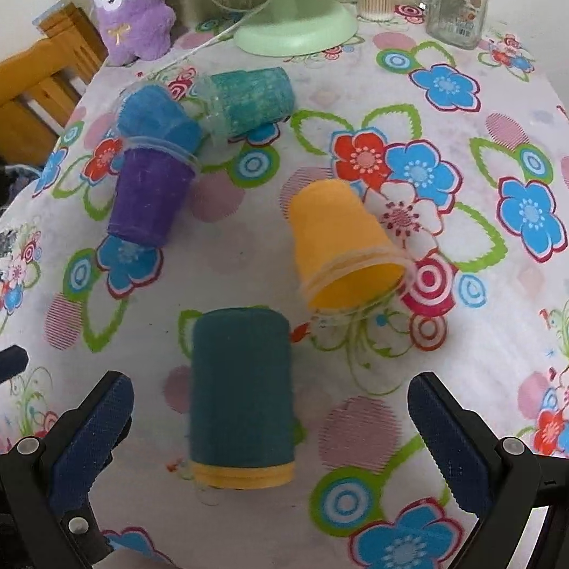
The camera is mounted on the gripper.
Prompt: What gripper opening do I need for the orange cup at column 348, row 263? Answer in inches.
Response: 2.3 in.

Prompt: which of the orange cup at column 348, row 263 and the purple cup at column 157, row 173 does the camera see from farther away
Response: The purple cup.

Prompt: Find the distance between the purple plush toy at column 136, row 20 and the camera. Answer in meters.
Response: 0.346 m.

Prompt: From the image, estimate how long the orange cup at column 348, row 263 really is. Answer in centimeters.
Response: 9.3 cm.

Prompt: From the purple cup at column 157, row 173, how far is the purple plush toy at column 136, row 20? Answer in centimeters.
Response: 33.4 cm.

